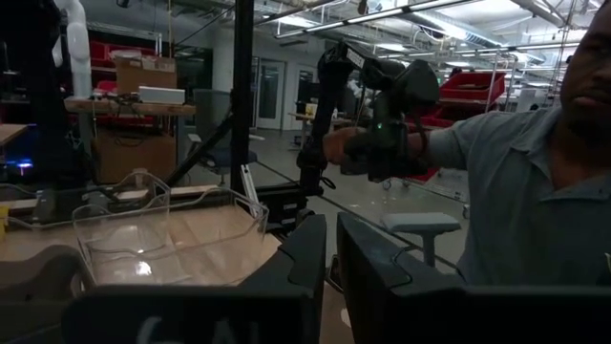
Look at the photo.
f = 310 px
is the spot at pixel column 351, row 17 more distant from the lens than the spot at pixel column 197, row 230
yes
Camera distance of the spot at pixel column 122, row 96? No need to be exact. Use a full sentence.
Looking through the camera, the spot at pixel column 122, row 96 is about 2.4m away.
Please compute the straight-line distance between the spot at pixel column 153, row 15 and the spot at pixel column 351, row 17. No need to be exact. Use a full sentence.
The spot at pixel column 351, row 17 lies at a distance from the spot at pixel column 153, row 15 of about 3.1m.
